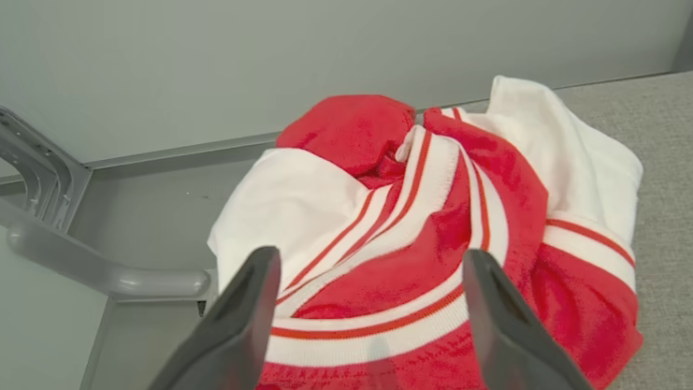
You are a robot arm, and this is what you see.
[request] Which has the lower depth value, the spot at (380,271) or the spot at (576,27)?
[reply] The spot at (380,271).
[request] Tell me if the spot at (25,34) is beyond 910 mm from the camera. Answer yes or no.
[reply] No.
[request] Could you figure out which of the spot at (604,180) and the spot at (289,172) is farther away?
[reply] The spot at (289,172).
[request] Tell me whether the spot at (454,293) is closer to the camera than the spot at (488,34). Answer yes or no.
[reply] Yes.
